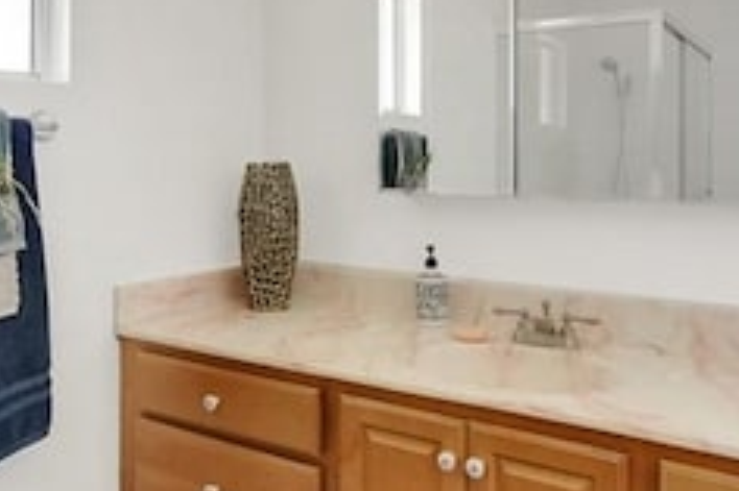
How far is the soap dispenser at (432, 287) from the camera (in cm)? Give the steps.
Endpoints: (433, 244), (433, 321)
True size ≈ 20.7 cm
Size in the image = 321 - 244 = 77 px
Focal length ≈ 750 px
Distance = focal length × true size / size in the image = 750 × 20.7 / 77 = 201.6 cm
